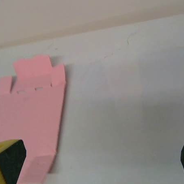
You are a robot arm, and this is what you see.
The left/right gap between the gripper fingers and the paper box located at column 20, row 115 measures 6.3 inches to the left.
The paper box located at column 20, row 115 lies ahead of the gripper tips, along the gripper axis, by 7.3 inches.
